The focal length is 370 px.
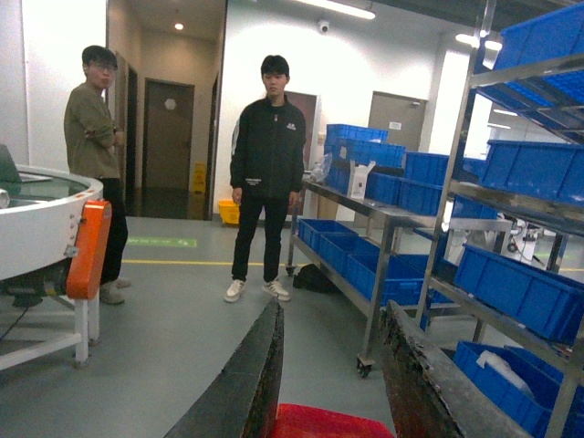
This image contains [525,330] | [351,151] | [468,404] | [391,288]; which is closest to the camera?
[468,404]

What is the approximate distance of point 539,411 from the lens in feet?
3.893

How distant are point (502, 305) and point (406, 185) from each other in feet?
3.246

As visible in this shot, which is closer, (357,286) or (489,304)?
(489,304)

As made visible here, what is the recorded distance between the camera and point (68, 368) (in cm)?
177.1

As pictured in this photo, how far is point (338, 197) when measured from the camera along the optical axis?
2.415 metres

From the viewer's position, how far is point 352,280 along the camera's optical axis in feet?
7.311

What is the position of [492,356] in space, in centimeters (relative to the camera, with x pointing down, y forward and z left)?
(49.1, 141.8, -74.9)

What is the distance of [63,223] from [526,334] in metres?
1.752

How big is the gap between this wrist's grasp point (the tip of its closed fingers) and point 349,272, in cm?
220.4

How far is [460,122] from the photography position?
1.446 m

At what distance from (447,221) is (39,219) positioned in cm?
159.4

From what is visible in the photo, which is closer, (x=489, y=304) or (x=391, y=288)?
(x=489, y=304)

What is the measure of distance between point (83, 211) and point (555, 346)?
72.63 inches

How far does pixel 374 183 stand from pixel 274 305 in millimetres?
2320

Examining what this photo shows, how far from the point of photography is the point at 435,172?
1.955 metres

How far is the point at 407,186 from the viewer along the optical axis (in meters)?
2.112

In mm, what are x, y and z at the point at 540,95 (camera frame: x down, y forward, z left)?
(-493, 1326, -879)

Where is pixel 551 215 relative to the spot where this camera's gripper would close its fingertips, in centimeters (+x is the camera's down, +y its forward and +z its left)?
(-6.7, 100.5, -75.7)

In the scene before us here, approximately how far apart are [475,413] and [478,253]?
4.923ft

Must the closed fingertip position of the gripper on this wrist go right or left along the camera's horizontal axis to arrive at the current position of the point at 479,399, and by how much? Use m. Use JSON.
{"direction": "right", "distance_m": 0.023}

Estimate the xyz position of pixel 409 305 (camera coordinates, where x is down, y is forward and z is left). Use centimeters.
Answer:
(40.7, 197.4, -59.2)

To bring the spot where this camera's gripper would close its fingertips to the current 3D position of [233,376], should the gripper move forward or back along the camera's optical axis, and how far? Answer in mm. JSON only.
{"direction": "back", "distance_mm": 30}

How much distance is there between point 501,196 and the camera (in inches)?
49.03

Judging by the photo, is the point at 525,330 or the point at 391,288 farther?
the point at 391,288

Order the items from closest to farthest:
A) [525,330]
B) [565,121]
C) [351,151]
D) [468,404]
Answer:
[468,404], [525,330], [565,121], [351,151]

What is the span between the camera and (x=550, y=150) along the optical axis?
3.759 feet
